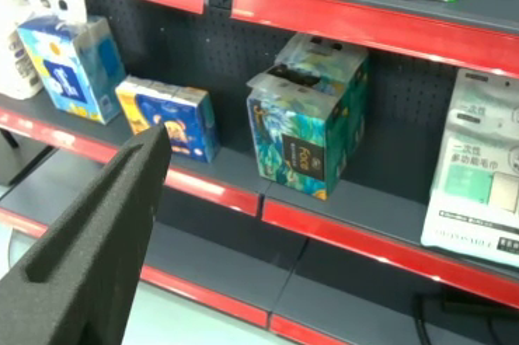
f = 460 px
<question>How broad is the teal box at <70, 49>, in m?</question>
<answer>I'd estimate 0.145m.</answer>
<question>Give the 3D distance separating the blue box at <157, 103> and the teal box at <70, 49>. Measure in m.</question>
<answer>About 0.179m apart.</answer>
